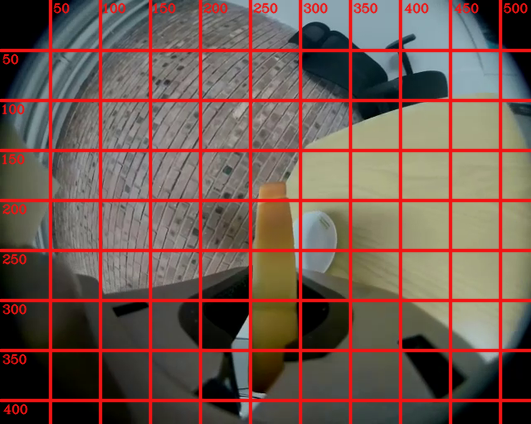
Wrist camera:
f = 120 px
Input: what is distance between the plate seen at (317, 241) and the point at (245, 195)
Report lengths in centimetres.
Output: 51.4
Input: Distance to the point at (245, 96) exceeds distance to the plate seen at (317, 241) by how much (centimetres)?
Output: 31.2
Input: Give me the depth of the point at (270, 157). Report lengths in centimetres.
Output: 66.0
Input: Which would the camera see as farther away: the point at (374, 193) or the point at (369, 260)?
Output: point at (374, 193)
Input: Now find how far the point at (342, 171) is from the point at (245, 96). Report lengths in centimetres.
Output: 67.3
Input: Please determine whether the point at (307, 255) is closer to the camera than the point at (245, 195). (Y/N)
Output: Y
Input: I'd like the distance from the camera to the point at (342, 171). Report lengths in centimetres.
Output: 26.0
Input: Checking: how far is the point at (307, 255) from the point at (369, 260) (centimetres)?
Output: 11.5
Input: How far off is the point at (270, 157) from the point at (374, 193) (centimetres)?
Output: 57.8
